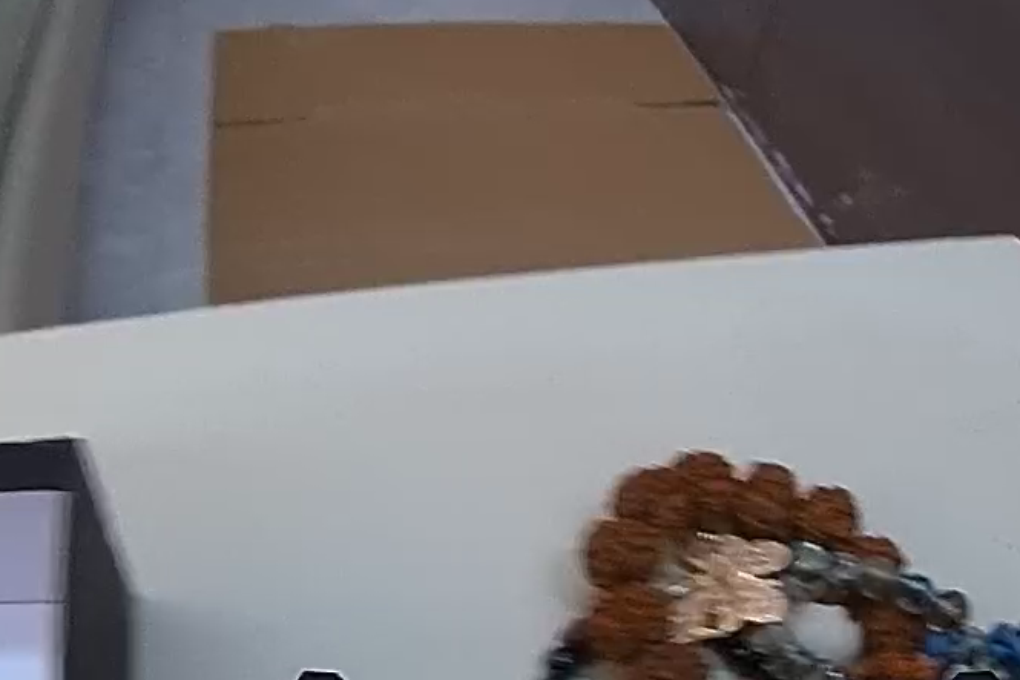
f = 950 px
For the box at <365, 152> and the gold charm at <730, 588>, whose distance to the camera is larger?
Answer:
The box
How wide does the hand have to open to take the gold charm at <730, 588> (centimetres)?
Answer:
2.6 cm
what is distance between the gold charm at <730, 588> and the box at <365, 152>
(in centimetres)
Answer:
92.7 cm
